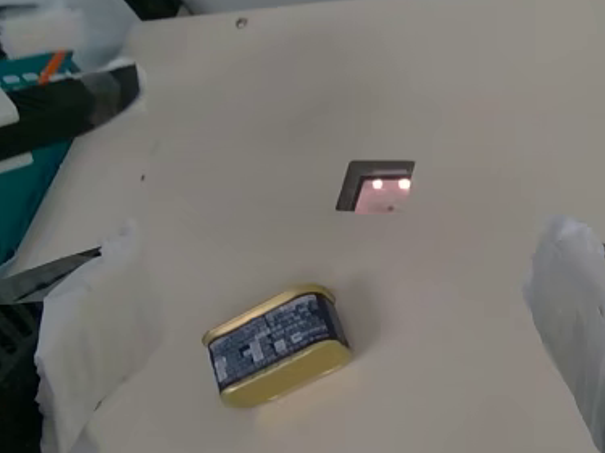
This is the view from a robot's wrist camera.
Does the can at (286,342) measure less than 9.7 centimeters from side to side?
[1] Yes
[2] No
1
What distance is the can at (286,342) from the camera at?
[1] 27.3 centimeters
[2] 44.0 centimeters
2
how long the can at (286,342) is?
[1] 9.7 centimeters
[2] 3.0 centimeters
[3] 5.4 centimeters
1
